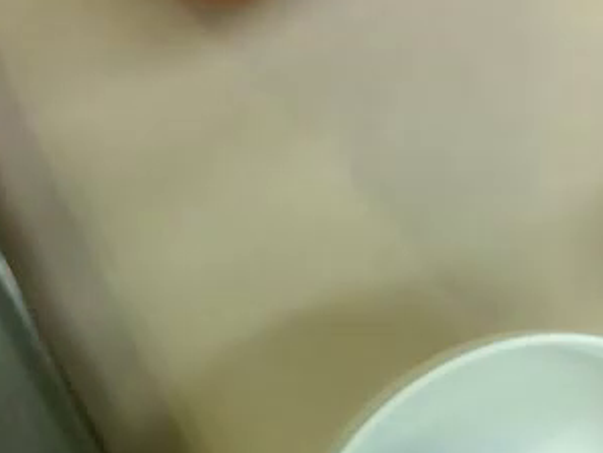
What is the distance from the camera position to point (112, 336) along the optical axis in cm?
22.9

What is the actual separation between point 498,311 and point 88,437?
14.4cm

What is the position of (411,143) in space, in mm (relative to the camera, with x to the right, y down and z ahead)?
(35, -27, 234)

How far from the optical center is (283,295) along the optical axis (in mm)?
235

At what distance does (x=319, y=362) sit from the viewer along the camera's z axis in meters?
0.239

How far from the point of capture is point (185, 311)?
0.231 meters

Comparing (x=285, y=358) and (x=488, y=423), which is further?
(x=285, y=358)

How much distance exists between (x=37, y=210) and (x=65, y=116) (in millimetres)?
31

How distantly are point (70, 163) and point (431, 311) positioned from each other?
0.126 m

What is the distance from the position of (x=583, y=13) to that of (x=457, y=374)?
0.150m

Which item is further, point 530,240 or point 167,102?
point 530,240

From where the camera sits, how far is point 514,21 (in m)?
0.234

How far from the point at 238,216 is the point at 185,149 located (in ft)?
0.087

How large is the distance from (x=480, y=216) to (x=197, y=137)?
0.095 meters

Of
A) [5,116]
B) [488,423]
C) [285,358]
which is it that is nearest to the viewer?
[488,423]

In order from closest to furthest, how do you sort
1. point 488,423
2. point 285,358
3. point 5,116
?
point 488,423
point 5,116
point 285,358

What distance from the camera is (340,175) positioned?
23.3cm

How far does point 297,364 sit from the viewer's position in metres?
0.238

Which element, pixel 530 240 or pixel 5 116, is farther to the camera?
pixel 530 240

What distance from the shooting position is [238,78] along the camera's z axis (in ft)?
0.739

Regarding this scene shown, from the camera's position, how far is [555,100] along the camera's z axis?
23.9cm

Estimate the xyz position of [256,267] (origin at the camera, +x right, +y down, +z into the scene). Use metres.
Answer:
(-0.014, 0.013, 0.232)

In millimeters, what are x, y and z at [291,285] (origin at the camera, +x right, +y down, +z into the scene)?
(-3, 19, 235)
